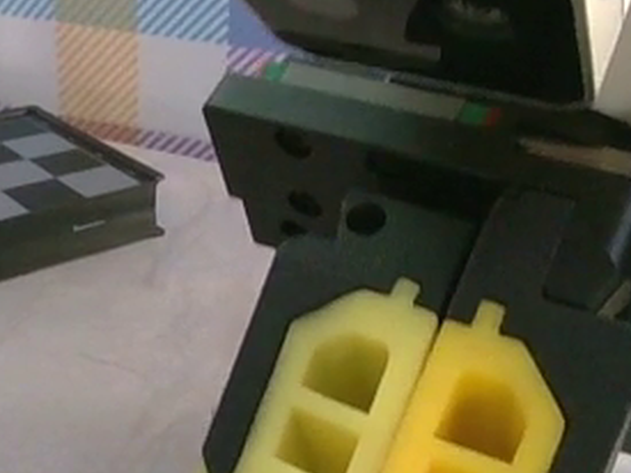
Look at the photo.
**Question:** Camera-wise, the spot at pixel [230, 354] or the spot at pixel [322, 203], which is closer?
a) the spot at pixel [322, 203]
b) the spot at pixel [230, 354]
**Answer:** a

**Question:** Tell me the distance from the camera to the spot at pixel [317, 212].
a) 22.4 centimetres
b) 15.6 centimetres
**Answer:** b

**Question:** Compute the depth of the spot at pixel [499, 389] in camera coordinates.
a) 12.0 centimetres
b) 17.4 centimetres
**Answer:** a

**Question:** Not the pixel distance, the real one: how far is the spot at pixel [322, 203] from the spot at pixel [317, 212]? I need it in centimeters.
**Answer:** 0.4 centimetres.

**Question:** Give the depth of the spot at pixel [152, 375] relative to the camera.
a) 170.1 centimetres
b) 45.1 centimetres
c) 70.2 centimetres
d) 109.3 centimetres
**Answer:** b

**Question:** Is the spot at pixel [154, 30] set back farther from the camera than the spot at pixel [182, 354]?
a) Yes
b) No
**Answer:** a

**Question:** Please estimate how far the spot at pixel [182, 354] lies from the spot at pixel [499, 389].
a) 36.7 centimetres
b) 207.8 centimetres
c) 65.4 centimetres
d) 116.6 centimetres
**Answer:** a

